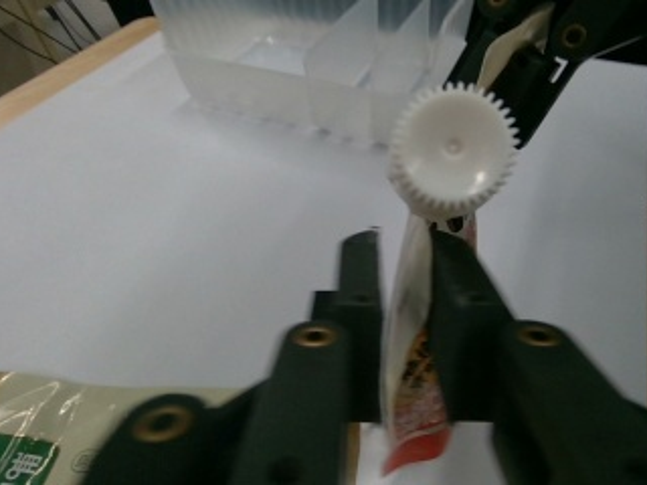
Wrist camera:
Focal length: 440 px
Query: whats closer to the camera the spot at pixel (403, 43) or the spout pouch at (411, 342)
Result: spout pouch at (411, 342)
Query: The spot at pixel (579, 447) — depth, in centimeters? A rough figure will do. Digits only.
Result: 5
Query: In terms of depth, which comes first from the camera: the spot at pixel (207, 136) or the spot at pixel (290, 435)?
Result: spot at pixel (290, 435)
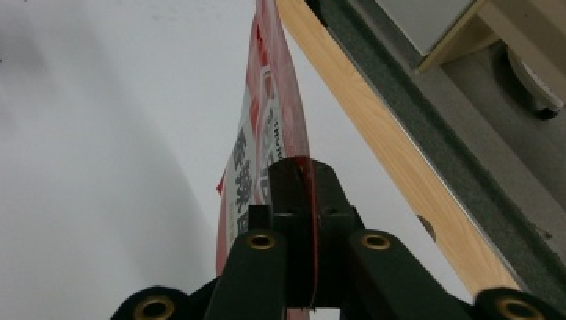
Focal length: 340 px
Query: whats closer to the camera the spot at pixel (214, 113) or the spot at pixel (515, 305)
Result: spot at pixel (515, 305)
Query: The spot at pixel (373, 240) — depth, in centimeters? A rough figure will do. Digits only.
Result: 7
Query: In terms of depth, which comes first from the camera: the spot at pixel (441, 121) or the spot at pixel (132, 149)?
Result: spot at pixel (132, 149)
